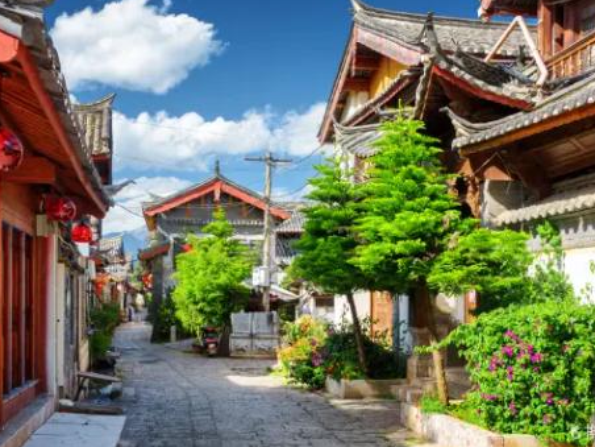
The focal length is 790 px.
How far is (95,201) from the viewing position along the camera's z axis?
437 inches

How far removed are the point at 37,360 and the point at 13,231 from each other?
7.18 feet

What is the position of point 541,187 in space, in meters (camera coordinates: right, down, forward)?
(3.36, -0.49, 10.85)

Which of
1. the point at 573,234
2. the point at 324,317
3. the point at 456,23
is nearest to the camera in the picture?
the point at 573,234

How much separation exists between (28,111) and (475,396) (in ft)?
18.7

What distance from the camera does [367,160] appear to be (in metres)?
11.6

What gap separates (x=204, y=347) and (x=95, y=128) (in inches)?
406

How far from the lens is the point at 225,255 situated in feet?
99.3

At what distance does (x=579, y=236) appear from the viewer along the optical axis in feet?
32.2

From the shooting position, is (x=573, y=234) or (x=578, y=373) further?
(x=573, y=234)

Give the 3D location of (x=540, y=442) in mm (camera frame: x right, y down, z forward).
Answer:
(2569, 2311, 8337)

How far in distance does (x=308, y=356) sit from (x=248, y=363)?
329 inches

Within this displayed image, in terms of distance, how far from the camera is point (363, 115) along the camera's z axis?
1983 cm

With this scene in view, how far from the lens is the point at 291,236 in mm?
37761

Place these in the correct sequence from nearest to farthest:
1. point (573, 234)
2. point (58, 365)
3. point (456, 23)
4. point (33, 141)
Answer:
point (33, 141)
point (573, 234)
point (58, 365)
point (456, 23)

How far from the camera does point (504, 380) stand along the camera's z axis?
8546 millimetres

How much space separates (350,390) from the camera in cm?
1523

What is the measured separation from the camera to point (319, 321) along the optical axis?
21180 millimetres

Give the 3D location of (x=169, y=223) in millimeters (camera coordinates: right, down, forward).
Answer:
(-6157, 0, 38182)

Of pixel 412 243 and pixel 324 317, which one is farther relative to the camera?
pixel 324 317

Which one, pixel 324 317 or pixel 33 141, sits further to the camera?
pixel 324 317

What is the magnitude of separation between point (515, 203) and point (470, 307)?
7.62 feet

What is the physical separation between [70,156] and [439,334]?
26.5ft
